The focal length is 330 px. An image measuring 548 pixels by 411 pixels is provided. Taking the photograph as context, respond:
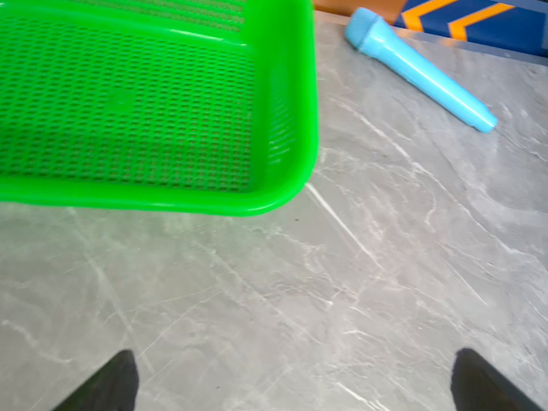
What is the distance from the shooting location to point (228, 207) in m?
0.243

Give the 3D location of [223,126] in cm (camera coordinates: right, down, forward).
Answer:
(-5.5, -8.3, 36.2)

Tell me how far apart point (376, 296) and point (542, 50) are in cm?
53.4

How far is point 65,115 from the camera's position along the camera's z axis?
13.31 inches

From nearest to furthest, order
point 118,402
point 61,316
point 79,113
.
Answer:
point 118,402, point 61,316, point 79,113

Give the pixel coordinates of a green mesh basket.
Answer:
(297,48)

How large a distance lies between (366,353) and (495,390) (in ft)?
0.881

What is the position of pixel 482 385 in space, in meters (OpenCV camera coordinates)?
(0.053, 0.042, 0.081)

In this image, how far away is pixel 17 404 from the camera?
10.83 inches

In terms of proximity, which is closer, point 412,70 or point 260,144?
point 260,144

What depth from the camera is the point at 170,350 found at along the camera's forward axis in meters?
0.301

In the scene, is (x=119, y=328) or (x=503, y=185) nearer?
(x=119, y=328)

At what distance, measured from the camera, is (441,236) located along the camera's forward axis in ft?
1.228

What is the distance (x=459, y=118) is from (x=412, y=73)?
0.296 feet

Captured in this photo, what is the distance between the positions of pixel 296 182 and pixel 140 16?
0.900 ft

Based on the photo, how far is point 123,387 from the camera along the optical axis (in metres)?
0.093

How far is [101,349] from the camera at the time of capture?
29.3 centimetres

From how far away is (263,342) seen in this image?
313 millimetres
